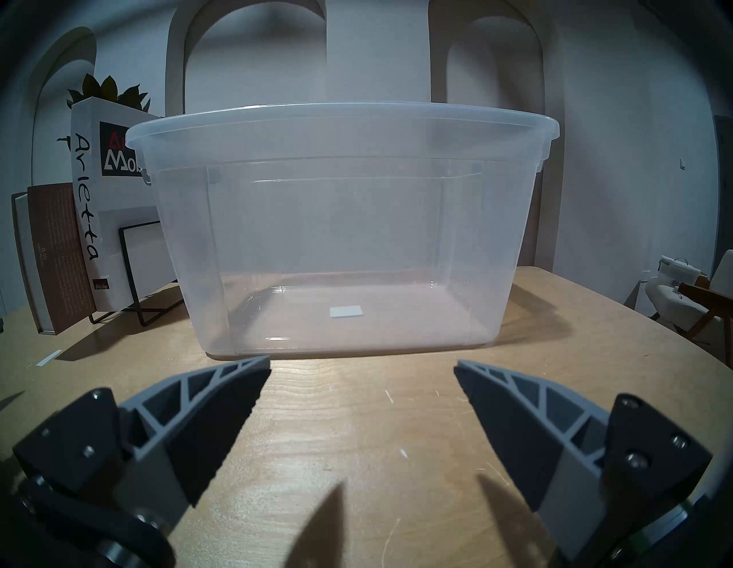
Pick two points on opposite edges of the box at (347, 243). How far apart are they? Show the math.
Real size ≈ 23.0 cm
Edge pixels: (340, 102), (354, 355)
Apparent size = √((354 - 340)² + (355 - 102)²) = 253 px
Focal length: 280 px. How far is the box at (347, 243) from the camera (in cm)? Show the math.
Distance from the camera = focal length · real size / apparent size = 280 · 23.0 / 253 = 25.5 cm
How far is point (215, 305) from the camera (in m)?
0.260
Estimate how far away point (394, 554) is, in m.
0.113
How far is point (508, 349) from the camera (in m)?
0.291
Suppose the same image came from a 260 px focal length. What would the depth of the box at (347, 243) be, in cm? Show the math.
Distance from the camera = focal length · real size / apparent size = 260 · 23.0 / 253 = 23.6 cm
